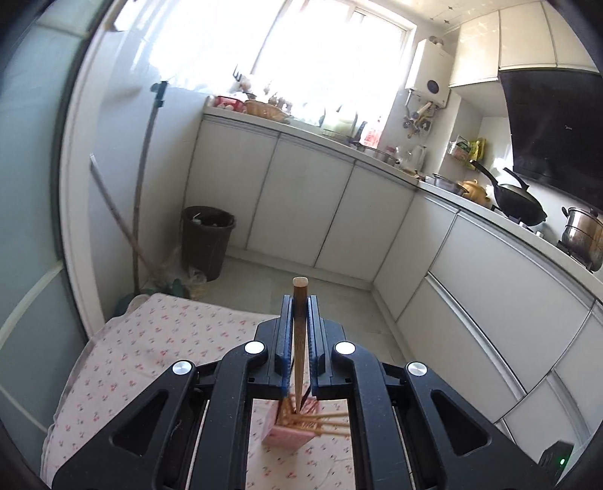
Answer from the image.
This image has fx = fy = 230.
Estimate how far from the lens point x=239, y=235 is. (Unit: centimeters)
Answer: approximately 122.4 cm
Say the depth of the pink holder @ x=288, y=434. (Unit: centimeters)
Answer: approximately 25.6 cm
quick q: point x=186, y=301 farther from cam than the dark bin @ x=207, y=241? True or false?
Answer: false
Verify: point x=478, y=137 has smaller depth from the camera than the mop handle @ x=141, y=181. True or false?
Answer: false
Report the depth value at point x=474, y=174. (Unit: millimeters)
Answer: approximately 1256 mm
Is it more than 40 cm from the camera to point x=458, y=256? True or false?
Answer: true
